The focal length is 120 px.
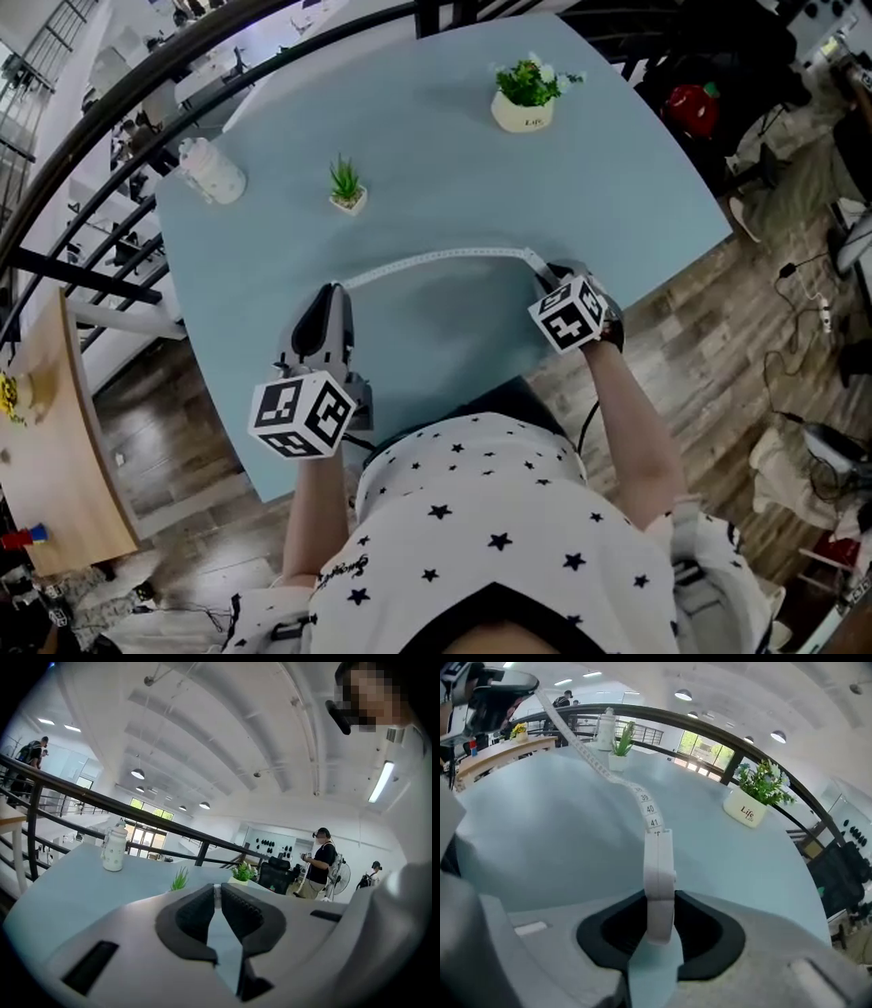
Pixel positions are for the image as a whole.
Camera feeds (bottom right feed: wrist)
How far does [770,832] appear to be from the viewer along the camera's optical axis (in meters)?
0.330

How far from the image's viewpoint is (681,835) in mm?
201

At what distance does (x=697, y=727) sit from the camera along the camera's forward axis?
494 mm

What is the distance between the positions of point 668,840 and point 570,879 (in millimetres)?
111

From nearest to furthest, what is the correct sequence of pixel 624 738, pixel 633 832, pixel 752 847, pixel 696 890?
pixel 696 890, pixel 633 832, pixel 752 847, pixel 624 738

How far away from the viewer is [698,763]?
654 mm

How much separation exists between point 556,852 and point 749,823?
0.421m

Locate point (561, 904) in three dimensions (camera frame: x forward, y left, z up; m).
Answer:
(0.092, 0.092, -0.067)

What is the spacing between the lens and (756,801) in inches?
9.84

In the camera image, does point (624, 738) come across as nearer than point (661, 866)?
No

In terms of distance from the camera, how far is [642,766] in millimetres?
407

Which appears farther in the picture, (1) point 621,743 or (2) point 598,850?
(1) point 621,743

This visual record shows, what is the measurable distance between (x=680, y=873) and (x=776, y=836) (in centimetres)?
44.4

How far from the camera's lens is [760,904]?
0.136 meters

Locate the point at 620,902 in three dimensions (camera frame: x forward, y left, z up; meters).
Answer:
(0.080, 0.026, -0.049)

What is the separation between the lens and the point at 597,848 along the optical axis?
146 millimetres

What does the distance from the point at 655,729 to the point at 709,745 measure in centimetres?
267.0
